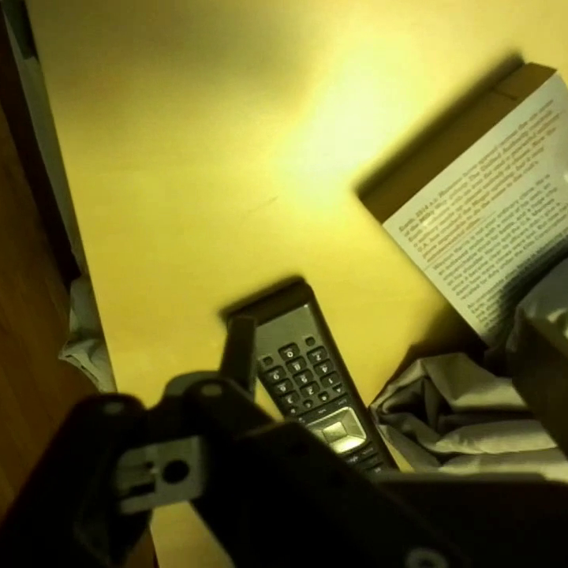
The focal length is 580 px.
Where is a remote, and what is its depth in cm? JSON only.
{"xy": [301, 371], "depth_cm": 32.6}
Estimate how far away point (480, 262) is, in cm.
30.5
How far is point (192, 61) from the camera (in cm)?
26.2
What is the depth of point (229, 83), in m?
0.269
